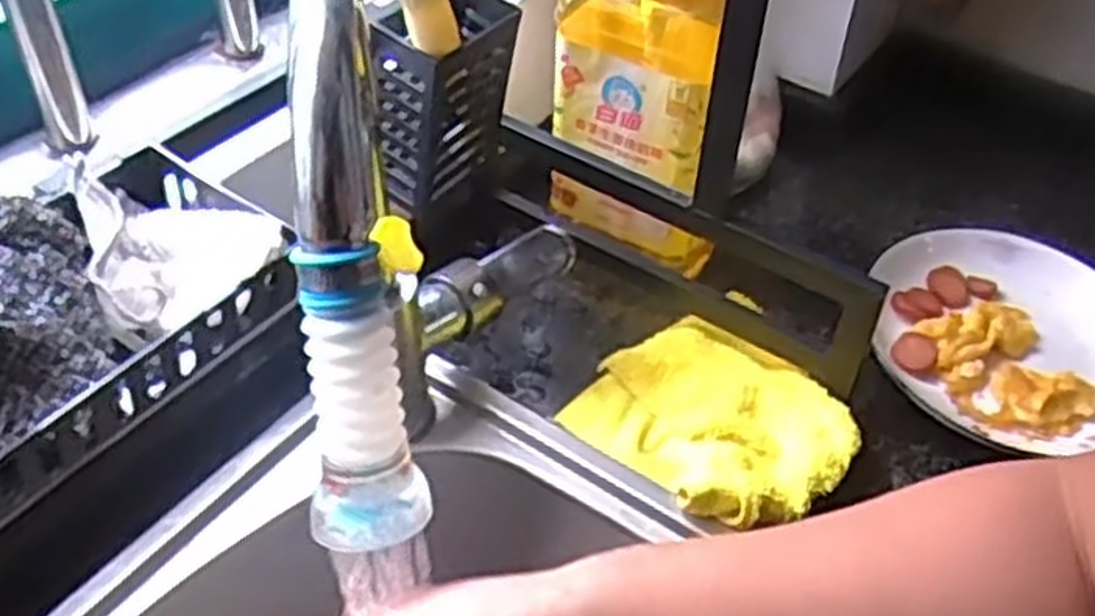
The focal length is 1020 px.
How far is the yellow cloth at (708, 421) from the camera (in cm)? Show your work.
Opposite edges: (615, 353), (825, 497)
Actual size ≈ 15.4 cm
Size in pixels = √((825 − 615)² + (497 − 353)²) = 255 px
Depth = focal length × actual size ÷ size in pixels = 1020 × 15.4 ÷ 255 = 61.6 cm
